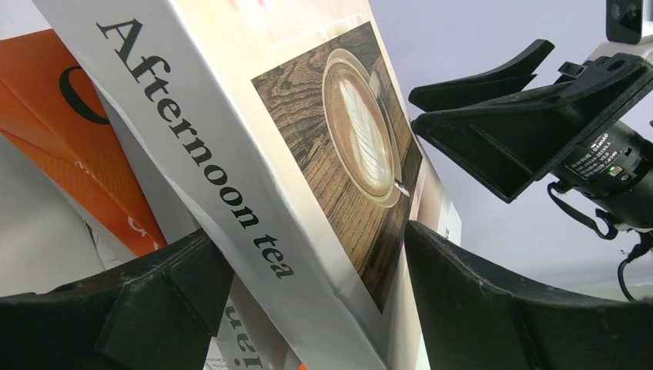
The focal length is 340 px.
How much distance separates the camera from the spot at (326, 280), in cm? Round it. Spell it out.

Eleven centimetres.

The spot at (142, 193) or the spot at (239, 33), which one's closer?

The spot at (239, 33).

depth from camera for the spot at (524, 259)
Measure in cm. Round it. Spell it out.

Seventy-six centimetres.

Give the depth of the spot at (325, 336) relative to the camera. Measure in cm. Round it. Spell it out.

Twelve centimetres.

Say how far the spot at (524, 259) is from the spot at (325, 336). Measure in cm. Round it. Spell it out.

Seventy-nine centimetres.

